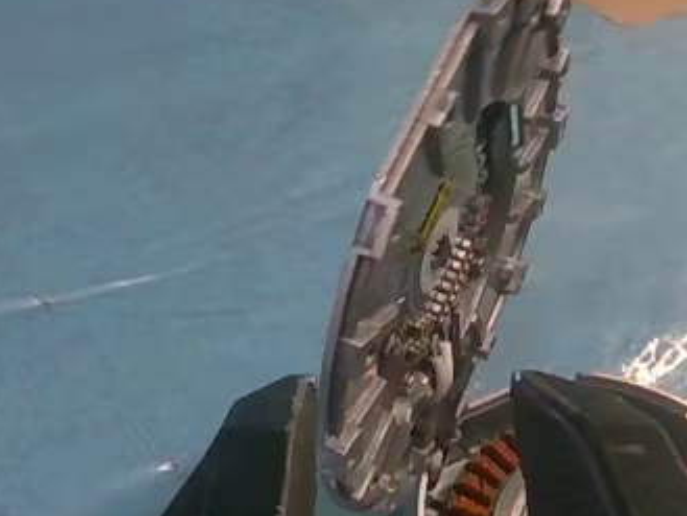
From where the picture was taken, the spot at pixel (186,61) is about 33cm away.
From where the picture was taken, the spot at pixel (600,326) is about 26cm away.
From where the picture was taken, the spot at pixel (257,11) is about 38cm away.
